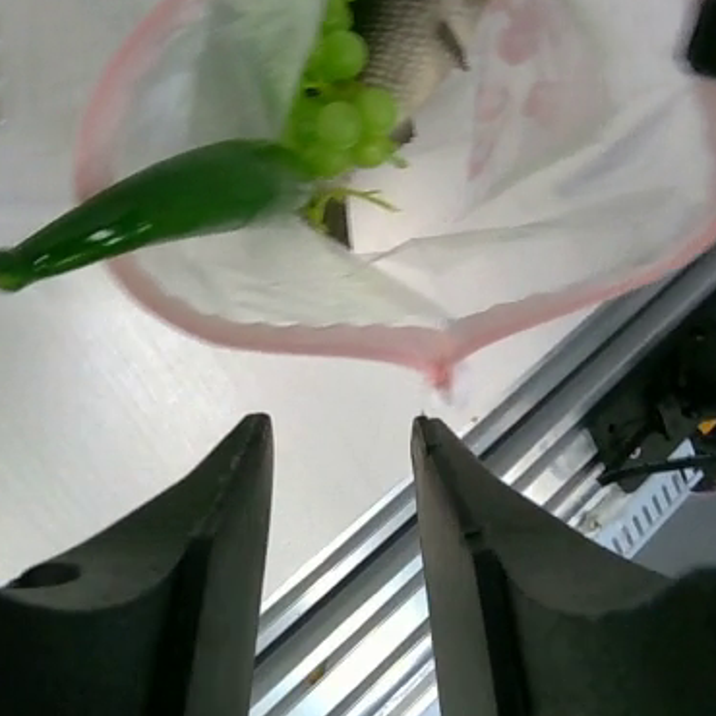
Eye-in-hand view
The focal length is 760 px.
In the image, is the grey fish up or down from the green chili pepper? up
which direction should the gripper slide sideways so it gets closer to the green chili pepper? left
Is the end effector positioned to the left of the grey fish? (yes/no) yes
